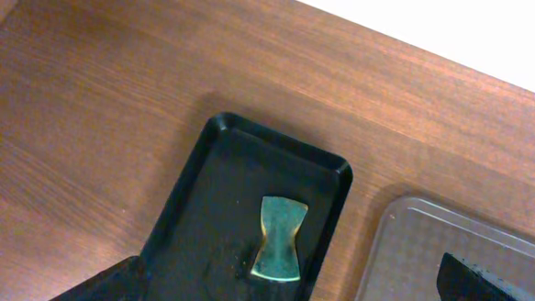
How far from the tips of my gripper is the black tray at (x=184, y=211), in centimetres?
30.9 cm

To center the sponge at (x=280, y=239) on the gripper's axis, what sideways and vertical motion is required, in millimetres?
left by 16 mm / down by 159 mm

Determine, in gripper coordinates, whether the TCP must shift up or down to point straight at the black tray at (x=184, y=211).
down

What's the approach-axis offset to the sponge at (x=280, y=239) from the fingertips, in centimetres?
20.4 cm

